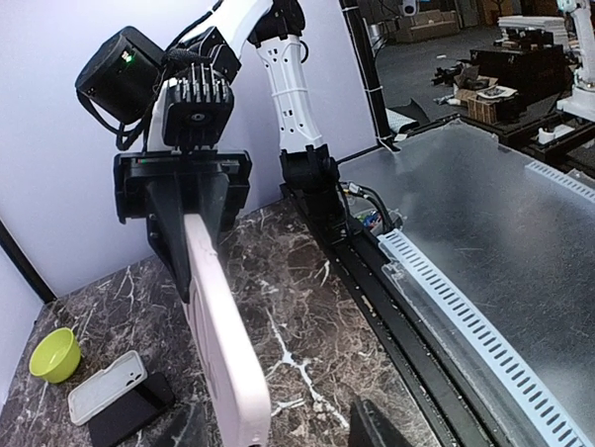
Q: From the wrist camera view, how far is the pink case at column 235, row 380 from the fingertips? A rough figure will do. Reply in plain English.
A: approx 2 centimeters
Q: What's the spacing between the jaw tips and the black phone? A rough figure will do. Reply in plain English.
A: roughly 40 centimeters
